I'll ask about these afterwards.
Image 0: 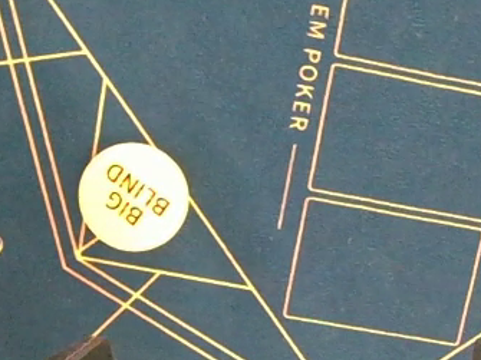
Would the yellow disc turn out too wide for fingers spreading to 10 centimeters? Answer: no
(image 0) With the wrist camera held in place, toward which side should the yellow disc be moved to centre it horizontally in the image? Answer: right
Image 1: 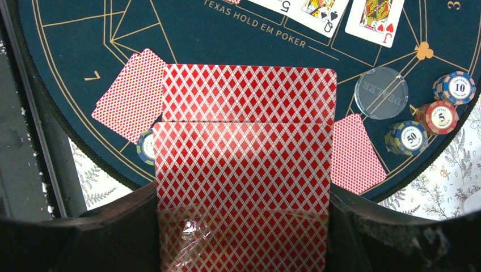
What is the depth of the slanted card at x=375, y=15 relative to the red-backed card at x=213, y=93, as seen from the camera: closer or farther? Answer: farther
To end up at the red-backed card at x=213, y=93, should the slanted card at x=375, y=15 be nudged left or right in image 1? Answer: left
